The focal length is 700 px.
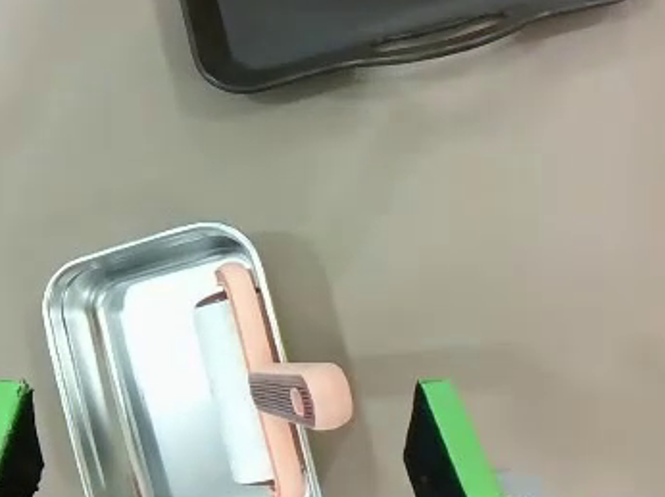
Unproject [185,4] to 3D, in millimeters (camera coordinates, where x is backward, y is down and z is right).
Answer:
(-378, -141, -82)

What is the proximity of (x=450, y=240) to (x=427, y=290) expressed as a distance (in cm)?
3.1

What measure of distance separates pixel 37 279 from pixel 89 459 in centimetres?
11.4

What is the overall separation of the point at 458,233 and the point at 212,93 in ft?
0.54

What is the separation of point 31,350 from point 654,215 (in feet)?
1.27

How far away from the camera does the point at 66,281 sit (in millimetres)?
377

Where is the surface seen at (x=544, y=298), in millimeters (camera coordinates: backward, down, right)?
(-395, 29, 124)

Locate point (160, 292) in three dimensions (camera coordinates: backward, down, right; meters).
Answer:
(-0.394, 0.026, -0.099)

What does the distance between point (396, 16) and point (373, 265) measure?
0.15 metres

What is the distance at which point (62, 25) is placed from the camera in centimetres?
39.6

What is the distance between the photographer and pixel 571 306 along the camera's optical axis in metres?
0.40

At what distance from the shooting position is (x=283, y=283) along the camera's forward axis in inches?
15.56

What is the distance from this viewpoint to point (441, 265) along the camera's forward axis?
39.5cm

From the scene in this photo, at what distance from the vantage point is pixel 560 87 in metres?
0.40

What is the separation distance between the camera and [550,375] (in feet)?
1.29

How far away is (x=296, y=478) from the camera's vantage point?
348 millimetres

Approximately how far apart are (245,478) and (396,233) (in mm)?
160

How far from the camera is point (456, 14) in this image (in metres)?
0.39
